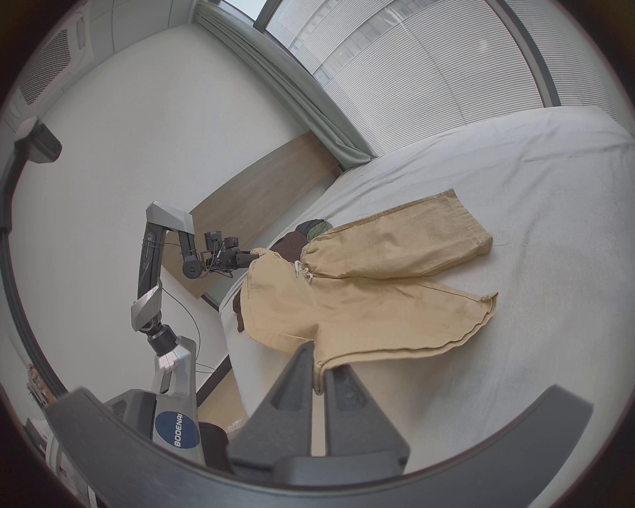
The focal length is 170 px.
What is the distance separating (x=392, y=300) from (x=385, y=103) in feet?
4.375

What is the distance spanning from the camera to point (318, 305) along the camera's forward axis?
32.4cm

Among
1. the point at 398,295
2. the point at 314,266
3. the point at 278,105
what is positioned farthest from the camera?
the point at 278,105

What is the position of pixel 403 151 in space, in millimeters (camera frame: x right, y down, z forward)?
(528, -624, 873)

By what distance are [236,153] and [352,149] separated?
2.752ft

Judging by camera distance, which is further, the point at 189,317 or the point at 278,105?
the point at 278,105

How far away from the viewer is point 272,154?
1.110 meters

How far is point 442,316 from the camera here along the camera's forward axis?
186mm

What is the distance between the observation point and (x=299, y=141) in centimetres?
120.9

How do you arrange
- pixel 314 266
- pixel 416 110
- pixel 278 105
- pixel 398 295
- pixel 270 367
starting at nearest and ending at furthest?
pixel 398 295, pixel 270 367, pixel 314 266, pixel 416 110, pixel 278 105

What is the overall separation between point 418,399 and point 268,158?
1350 mm

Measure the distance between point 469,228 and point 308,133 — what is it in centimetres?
143.3

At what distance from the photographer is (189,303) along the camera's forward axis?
87.5cm

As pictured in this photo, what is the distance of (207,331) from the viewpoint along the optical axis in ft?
3.033

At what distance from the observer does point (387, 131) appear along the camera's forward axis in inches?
41.03

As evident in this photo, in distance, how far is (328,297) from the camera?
13.84 inches

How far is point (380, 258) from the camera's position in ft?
1.035

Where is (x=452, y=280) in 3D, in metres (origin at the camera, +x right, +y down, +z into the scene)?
(0.199, 0.038, 0.208)

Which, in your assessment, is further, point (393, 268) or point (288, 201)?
point (288, 201)

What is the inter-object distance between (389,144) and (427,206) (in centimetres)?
106.5

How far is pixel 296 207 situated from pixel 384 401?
1.195 meters

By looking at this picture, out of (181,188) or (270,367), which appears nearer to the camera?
(270,367)

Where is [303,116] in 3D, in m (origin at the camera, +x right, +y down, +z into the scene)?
(-0.094, -1.061, 1.100)
